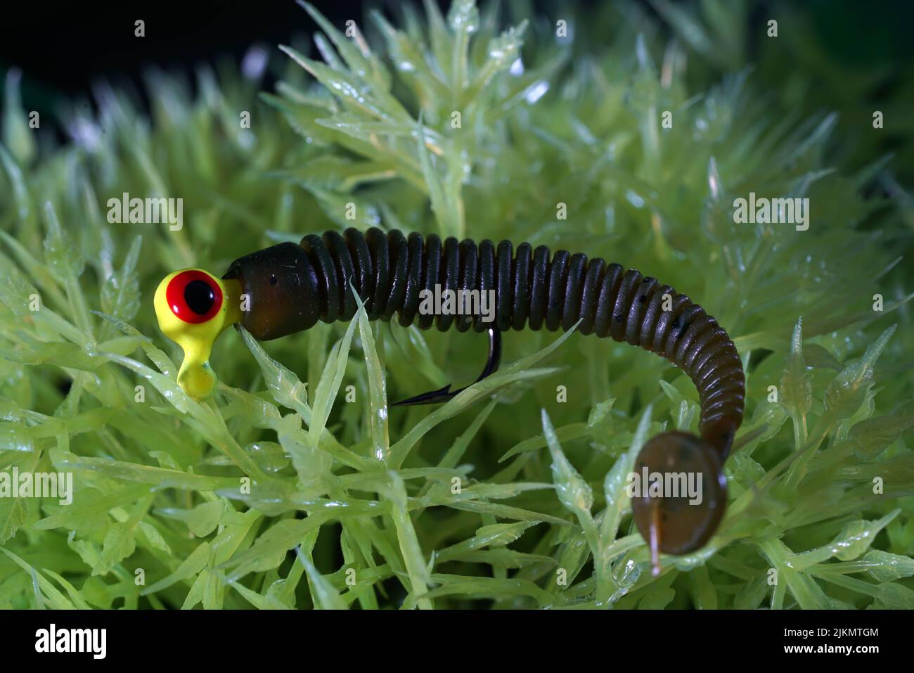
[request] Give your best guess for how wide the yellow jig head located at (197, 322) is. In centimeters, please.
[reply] 0.7 cm
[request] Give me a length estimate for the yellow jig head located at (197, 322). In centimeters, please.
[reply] 1.1 cm
